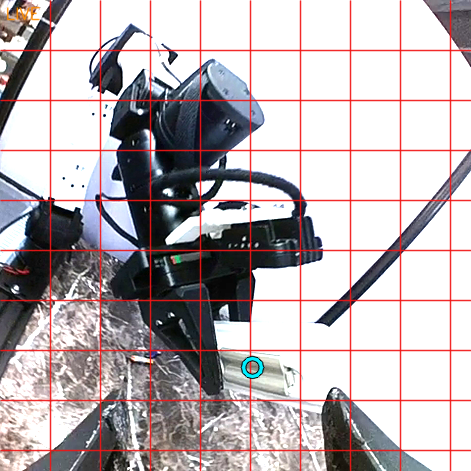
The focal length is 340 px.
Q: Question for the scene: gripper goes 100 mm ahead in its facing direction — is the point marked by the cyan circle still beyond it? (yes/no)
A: no
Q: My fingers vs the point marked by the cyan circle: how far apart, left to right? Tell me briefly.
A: For the point marked by the cyan circle: 15 mm to the right.
